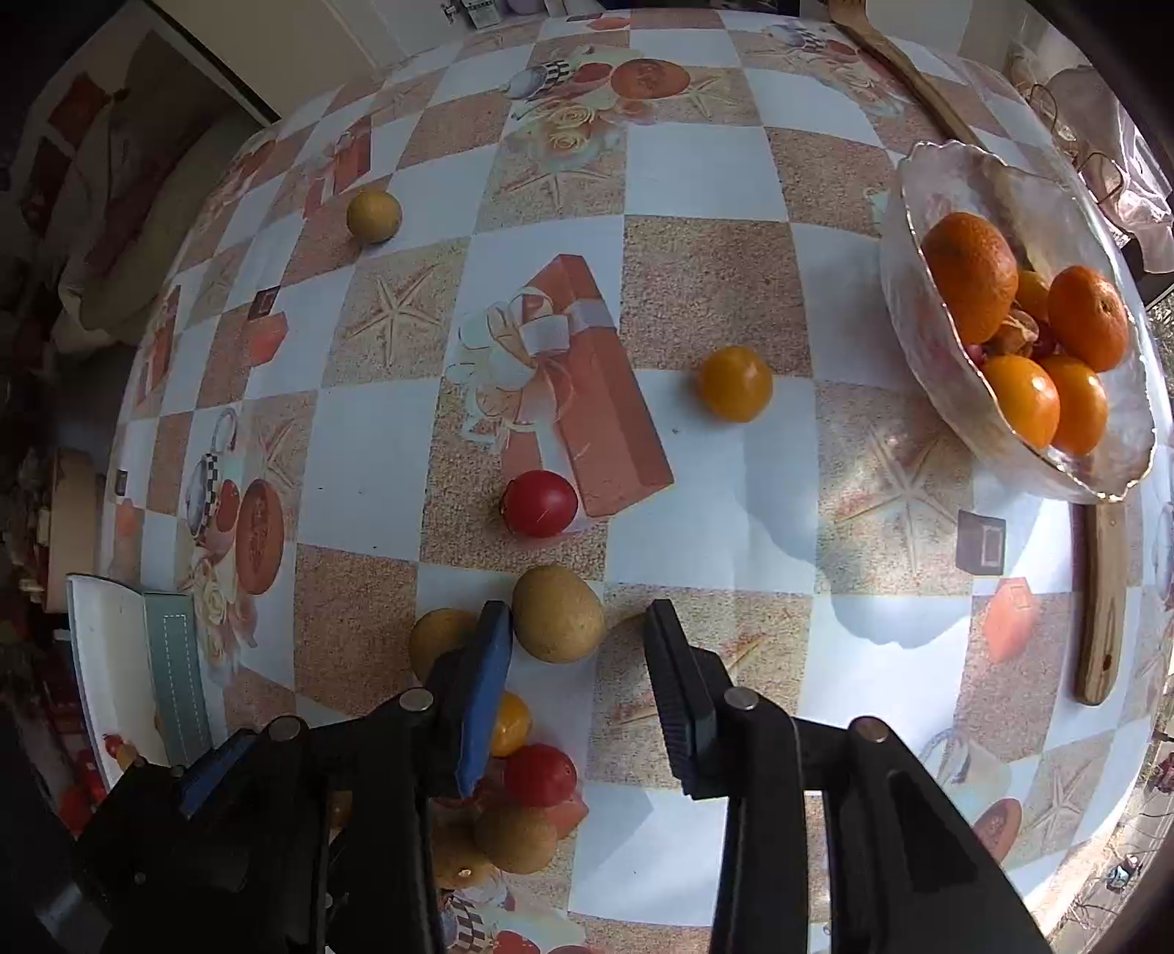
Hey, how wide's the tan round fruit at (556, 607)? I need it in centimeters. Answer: Probably around 2.3 centimeters.
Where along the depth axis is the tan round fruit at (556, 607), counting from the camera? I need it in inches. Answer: It's roughly 4.4 inches from the lens.
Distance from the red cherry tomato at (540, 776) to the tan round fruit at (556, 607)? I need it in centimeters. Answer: The distance is about 5.2 centimeters.
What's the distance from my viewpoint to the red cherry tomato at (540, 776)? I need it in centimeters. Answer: Roughly 11.2 centimeters.
